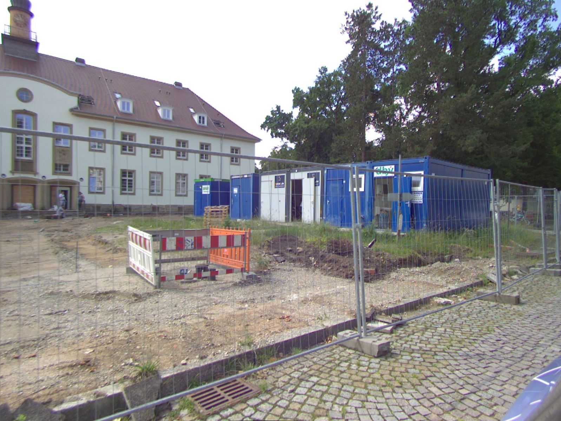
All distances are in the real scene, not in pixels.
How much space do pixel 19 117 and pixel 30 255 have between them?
24961mm

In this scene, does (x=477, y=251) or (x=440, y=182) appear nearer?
(x=477, y=251)

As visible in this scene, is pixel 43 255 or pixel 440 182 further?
pixel 440 182

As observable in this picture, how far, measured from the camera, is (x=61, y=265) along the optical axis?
9831 millimetres

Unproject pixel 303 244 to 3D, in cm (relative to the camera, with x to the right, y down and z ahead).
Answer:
(72, 104, 1122)

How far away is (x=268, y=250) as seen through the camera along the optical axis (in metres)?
10.5

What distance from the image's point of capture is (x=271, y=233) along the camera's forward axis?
40.7ft

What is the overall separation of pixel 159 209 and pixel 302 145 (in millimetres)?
38084

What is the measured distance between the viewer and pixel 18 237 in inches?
663

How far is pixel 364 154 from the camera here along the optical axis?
40.8 meters

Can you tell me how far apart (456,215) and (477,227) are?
1.51 metres

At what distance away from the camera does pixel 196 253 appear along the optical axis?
36.6 ft

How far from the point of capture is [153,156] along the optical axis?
3692 cm

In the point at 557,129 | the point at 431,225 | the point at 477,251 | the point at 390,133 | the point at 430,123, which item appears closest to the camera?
the point at 477,251

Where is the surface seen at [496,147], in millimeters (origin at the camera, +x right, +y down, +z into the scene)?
(17062, -4784, 28251)

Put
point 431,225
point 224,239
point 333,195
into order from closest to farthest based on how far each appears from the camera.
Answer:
1. point 224,239
2. point 431,225
3. point 333,195

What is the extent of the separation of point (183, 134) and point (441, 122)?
26.9 m

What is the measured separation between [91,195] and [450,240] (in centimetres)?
3216

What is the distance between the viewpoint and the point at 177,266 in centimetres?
933

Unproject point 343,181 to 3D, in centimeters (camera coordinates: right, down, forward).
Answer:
(272, -124, 1530)

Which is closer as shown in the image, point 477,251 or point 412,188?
point 477,251

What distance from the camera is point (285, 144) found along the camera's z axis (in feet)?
225

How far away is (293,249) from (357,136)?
30.4 m
